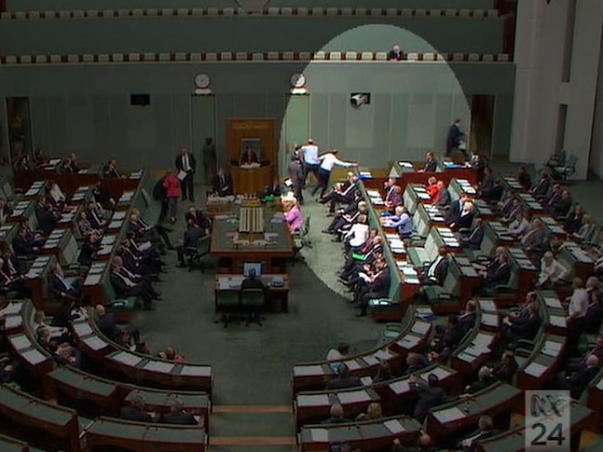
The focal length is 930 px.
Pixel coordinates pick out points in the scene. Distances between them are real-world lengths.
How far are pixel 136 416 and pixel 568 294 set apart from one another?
26.5ft

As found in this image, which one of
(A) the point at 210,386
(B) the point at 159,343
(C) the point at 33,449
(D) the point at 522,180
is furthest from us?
(D) the point at 522,180

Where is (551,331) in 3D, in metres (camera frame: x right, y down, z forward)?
(3.74, 1.58, 14.02)

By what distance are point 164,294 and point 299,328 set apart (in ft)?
9.68

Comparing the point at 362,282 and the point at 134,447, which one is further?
the point at 362,282

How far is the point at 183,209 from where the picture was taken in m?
23.0

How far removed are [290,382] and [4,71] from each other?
14.5 meters

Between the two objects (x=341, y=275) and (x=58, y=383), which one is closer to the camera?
(x=58, y=383)

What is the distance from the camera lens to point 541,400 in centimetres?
1230

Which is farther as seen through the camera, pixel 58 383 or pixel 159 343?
pixel 159 343

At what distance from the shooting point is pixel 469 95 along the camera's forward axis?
2544 centimetres

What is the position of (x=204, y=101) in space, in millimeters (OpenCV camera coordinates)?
(-2607, -3359, 25074)

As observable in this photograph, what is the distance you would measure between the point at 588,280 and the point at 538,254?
269 centimetres

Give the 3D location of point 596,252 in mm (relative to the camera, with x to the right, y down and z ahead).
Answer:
(5337, 473, 17001)

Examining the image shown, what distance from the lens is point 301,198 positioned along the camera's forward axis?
23.3 metres

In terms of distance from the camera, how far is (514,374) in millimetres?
12801

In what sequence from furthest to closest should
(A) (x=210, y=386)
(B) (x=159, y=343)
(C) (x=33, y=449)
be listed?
(B) (x=159, y=343)
(A) (x=210, y=386)
(C) (x=33, y=449)

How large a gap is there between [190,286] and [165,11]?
10.5 metres

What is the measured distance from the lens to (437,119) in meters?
25.6

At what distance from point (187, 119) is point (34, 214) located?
6.66 metres

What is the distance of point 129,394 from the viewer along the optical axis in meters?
12.1

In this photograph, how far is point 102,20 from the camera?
82.5 ft

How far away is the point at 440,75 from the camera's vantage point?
2531 centimetres
